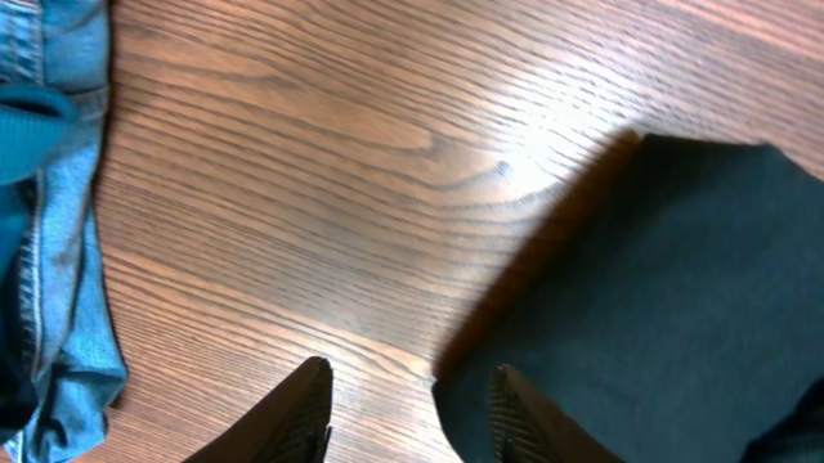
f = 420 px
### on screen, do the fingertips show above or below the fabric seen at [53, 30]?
below

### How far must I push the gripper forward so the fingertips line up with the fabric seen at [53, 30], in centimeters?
12.3

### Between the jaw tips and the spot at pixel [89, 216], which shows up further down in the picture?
the jaw tips

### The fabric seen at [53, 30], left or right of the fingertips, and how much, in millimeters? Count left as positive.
151

